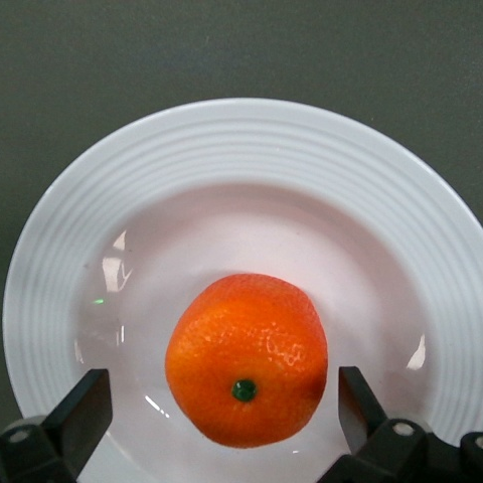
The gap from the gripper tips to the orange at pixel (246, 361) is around 3.6 cm.
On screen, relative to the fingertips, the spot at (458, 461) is lower.
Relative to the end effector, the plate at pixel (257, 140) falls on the right.
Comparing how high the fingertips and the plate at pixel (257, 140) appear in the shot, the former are lower.
